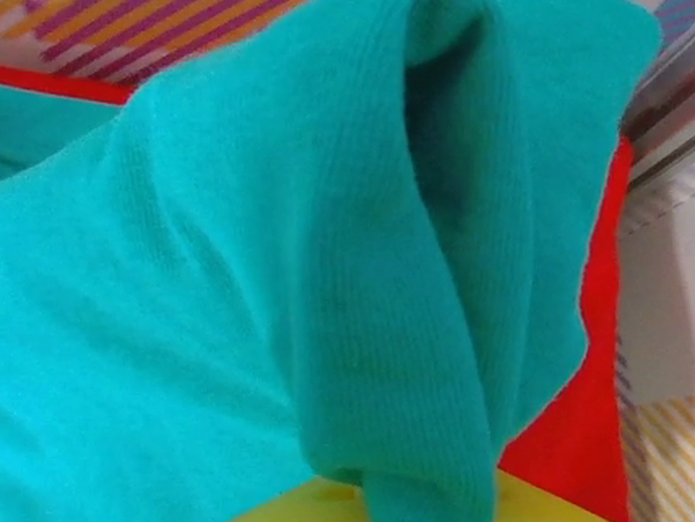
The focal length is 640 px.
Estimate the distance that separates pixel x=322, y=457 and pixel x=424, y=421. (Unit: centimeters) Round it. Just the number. 1
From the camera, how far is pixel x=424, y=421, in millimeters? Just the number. 62
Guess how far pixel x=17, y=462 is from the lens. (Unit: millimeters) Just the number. 175
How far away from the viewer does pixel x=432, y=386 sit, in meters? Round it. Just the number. 0.06
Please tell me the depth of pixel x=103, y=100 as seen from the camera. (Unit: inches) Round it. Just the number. 9
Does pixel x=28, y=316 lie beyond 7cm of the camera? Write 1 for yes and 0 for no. 1
